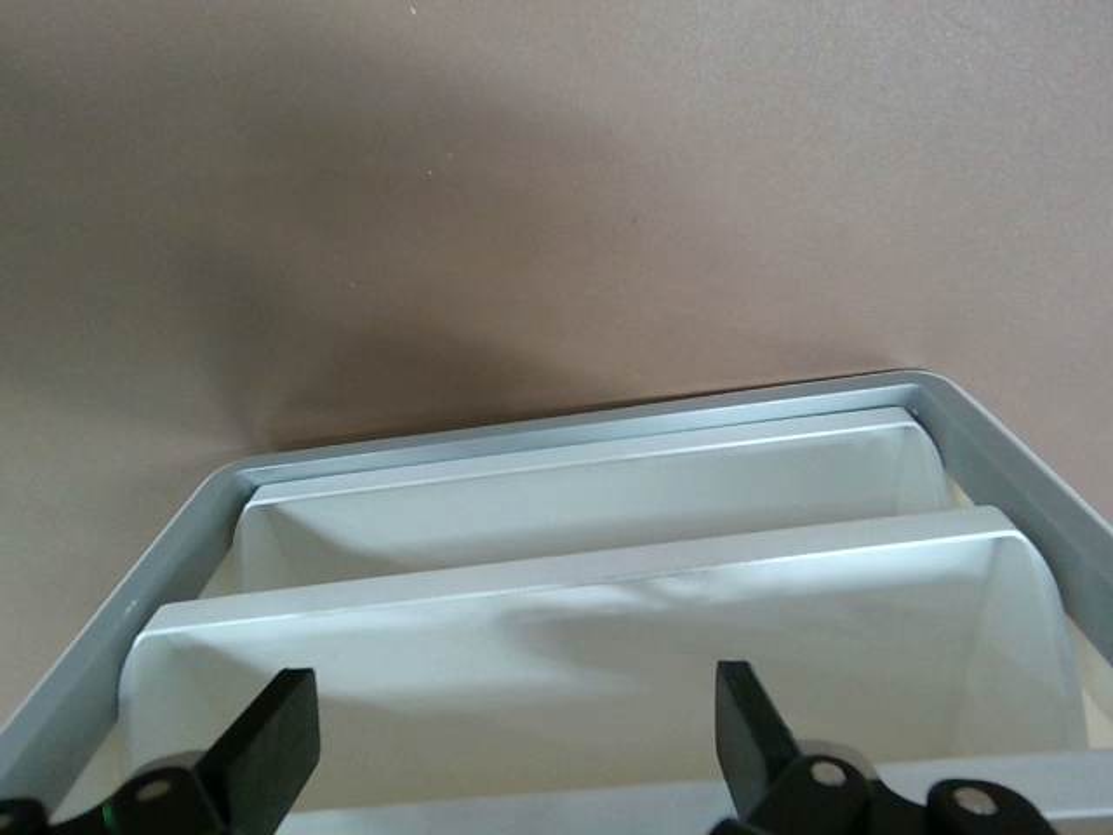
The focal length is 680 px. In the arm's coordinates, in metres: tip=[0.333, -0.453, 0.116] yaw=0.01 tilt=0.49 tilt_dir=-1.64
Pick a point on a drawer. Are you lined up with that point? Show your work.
Drawer: at (592, 620)
Spot straight below the gripper: (527, 599)
Error right in the picture ~ 0.018 m
Error up in the picture ~ -0.007 m
Picture right, in the arm's axes = (cos(yaw), sin(yaw)) = (cos(0.01), sin(0.01)) = (1.000, 0.010)
Picture up, in the arm's axes = (-sin(yaw), cos(yaw)) = (-0.010, 1.000)
Move = error right * picture right + error up * picture up = 0.018 * (1.000, 0.010) + (-0.007) * (-0.010, 1.000) = (0.018, -0.007) m
Goal = tip + move = (0.333, -0.453) + (0.018, -0.007) = (0.351, -0.460) m
Distance to move = sqrt(0.018**2 + (-0.007)**2) = 0.019 m
Lined up (within 0.02 m)? 0.019 < 0.02, so yes
